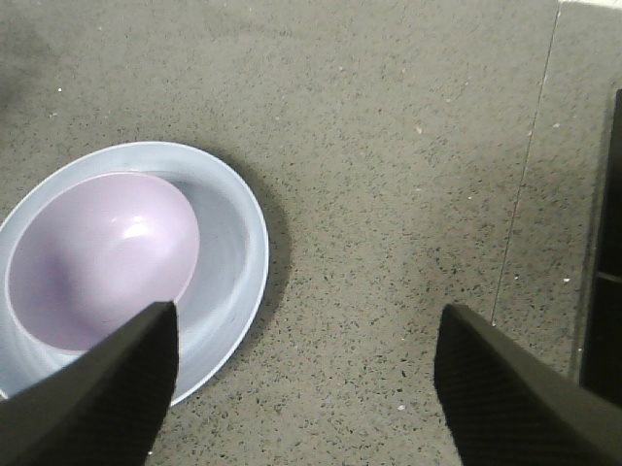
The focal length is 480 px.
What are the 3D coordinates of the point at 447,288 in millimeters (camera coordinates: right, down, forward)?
(97, 51, 344)

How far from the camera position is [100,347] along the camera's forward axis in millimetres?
92

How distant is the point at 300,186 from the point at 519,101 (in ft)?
0.670

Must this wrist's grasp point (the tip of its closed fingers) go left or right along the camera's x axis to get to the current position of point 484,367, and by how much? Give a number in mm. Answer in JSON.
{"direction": "right", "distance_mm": 33}

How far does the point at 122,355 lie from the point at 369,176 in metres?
0.326

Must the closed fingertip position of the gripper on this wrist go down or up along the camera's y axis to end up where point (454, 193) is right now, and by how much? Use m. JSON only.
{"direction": "up", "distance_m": 0.049}

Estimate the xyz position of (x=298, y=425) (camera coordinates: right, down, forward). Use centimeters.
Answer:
(-0.8, 13.4, 31.2)

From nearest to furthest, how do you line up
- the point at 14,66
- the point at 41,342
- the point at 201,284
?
the point at 41,342, the point at 201,284, the point at 14,66

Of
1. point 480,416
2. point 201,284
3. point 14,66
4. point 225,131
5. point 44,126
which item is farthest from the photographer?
point 14,66

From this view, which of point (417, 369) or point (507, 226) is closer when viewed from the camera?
point (417, 369)

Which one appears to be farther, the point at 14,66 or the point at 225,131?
the point at 14,66

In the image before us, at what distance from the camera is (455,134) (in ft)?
1.345

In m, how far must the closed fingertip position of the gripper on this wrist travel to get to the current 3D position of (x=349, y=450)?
0.217

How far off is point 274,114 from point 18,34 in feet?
1.117

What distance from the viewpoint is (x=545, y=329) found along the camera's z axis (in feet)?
1.064

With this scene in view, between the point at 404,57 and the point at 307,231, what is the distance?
20.4 cm

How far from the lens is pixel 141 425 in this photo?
0.319 ft

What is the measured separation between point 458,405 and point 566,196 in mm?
315

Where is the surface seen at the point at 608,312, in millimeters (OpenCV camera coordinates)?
(199, 63, 326)

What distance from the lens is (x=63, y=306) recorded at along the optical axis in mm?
345

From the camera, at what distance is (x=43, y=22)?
56.1cm

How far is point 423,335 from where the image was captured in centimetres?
33.1

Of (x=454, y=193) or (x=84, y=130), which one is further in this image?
(x=84, y=130)

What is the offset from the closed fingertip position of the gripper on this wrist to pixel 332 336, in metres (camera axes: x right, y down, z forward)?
(0.015, 0.053, 0.217)

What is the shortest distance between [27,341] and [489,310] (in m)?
0.335

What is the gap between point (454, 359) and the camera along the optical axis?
0.357 ft

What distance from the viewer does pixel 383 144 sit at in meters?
0.413
